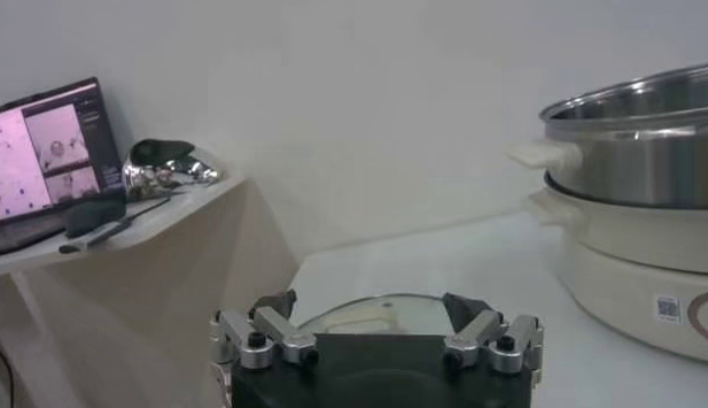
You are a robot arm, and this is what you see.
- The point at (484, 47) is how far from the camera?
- Around 27.0 inches.
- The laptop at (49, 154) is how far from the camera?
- Around 33.5 inches.
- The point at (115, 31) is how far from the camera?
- Around 30.9 inches.
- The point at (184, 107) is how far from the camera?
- Around 31.6 inches.
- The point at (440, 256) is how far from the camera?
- Around 25.8 inches.
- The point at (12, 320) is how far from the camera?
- Around 40.2 inches.
